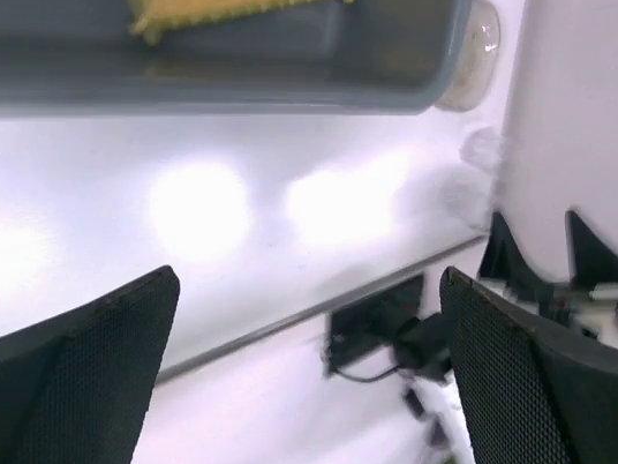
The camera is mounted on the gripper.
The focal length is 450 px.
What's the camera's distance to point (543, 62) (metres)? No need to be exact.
0.66 metres
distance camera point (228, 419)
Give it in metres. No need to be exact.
0.61 metres
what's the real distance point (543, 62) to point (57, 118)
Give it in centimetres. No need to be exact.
65 centimetres
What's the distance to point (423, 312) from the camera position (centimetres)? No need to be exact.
79 centimetres
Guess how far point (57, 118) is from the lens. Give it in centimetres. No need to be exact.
36 centimetres
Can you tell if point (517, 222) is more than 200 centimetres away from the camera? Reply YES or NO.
NO
